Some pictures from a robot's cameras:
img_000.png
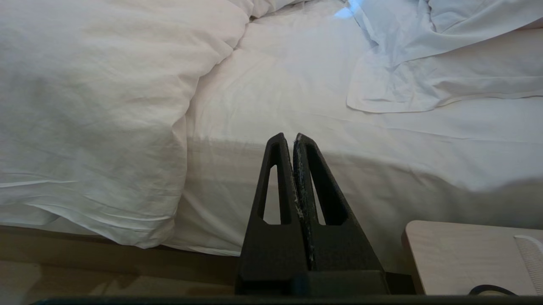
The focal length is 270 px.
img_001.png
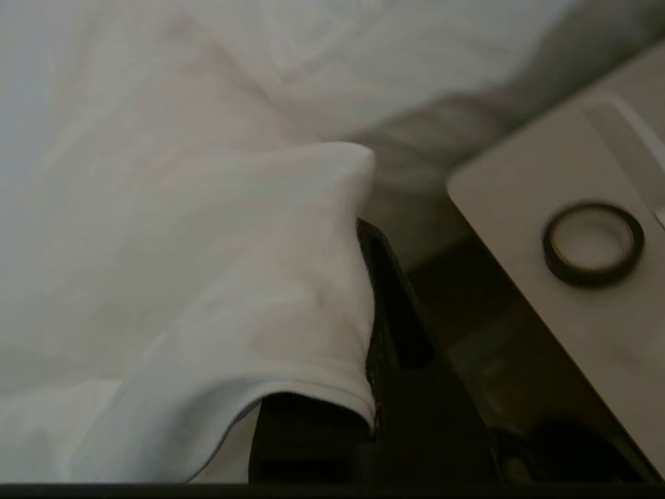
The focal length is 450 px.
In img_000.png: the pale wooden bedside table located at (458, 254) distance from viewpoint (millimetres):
289
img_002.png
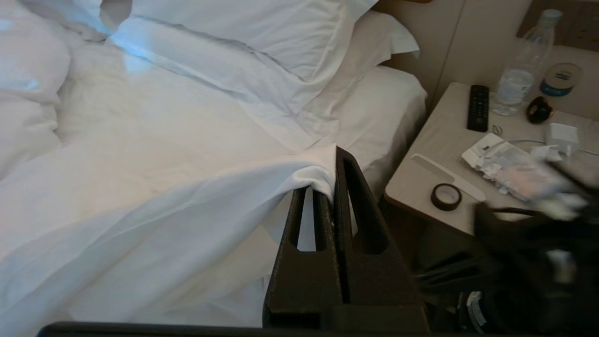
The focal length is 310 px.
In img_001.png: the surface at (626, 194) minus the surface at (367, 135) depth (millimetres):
-84
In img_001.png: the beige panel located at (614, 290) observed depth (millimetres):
286
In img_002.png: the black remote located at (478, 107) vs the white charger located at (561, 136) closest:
white charger
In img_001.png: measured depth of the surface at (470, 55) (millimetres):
376
